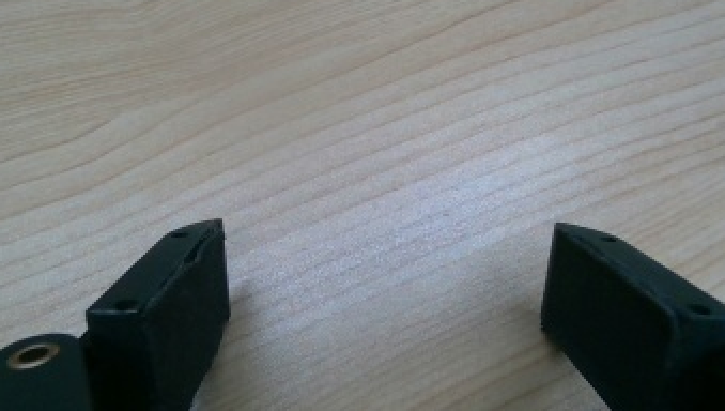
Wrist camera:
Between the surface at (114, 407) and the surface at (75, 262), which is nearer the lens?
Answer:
The surface at (114, 407).
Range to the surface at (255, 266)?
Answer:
10.8 cm.
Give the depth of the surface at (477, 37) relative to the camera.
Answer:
15.3 cm.
